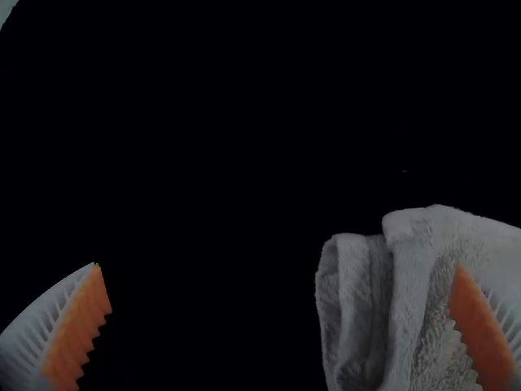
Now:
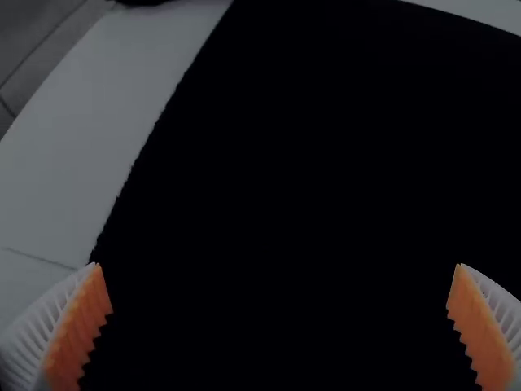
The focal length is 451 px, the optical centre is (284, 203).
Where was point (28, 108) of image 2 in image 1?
out of view
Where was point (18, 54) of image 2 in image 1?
out of view
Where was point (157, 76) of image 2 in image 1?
out of view
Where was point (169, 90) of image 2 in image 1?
out of view
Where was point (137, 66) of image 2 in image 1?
out of view
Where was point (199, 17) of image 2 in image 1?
out of view
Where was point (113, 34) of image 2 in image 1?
out of view
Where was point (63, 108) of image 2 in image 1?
out of view
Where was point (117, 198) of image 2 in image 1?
out of view
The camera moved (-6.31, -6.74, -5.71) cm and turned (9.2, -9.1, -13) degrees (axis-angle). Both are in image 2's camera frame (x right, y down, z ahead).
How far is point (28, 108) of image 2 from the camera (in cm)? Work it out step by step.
Match in image 1: out of view, so can't triangulate
Estimated depth ≈ 45.9 cm
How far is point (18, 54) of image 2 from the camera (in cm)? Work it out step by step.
Match in image 1: out of view, so can't triangulate
Estimated depth ≈ 193.5 cm
